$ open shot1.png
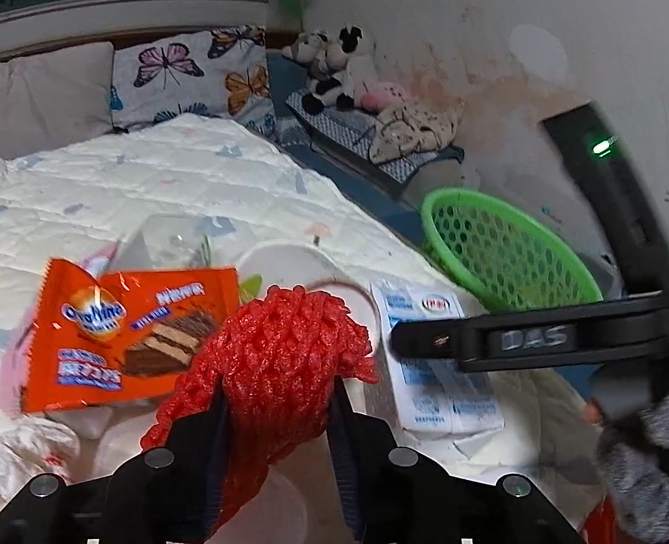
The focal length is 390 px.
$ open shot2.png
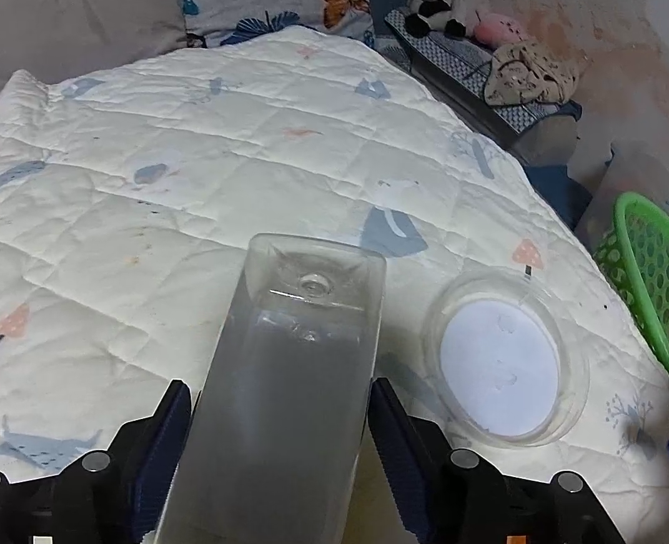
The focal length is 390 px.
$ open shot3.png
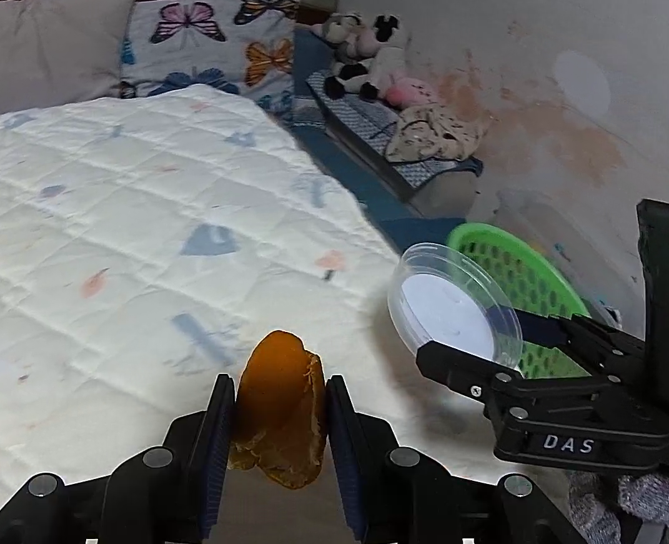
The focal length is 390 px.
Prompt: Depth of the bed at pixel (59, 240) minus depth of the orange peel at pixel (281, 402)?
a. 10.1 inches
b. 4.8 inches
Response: b

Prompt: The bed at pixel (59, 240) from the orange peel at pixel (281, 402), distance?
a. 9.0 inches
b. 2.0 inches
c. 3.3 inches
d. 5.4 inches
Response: a

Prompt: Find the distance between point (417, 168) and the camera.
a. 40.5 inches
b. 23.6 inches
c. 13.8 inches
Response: a

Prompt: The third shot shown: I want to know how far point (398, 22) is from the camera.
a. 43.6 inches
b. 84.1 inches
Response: a

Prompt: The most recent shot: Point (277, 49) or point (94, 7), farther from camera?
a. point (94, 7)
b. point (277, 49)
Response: b

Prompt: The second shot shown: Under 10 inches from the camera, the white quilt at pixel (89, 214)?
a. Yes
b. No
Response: a

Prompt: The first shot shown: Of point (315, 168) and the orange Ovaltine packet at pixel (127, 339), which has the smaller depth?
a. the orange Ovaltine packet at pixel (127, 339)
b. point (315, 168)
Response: a

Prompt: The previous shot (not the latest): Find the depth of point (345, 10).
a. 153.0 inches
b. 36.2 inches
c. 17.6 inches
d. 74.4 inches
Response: b

